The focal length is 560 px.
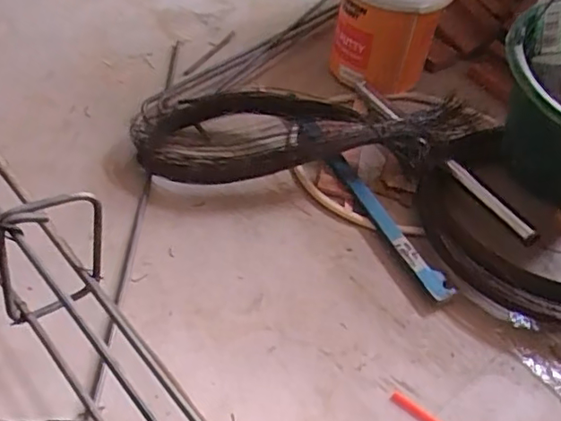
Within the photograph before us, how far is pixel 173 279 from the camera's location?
64.4cm

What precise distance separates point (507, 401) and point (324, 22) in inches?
26.73

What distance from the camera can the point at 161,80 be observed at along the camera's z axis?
0.867 metres

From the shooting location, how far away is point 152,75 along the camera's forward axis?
0.862m

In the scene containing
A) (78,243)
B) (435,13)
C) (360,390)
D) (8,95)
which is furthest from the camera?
(8,95)

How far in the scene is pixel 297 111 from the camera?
0.766 meters

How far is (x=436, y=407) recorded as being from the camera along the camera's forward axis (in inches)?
22.60

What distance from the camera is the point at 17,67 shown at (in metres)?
0.923

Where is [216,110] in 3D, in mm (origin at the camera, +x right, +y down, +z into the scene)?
(-90, -141, 795)

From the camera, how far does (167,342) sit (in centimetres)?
59.9

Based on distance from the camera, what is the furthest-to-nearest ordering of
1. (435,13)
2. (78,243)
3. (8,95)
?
1. (8,95)
2. (435,13)
3. (78,243)

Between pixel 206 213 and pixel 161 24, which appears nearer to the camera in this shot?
pixel 206 213

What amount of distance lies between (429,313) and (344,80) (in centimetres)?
40.7

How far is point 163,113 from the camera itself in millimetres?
792

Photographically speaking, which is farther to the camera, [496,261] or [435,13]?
[435,13]

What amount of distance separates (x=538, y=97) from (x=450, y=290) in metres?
0.238

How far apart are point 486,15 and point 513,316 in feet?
1.506

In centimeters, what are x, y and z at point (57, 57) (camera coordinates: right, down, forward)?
(-37.2, -25.6, 94.2)

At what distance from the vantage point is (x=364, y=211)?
28.29 inches

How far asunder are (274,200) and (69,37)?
0.530 meters

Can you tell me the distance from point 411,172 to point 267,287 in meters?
0.249

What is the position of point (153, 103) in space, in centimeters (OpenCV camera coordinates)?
(-17.9, -15.1, 79.6)

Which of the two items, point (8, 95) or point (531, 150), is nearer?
point (531, 150)
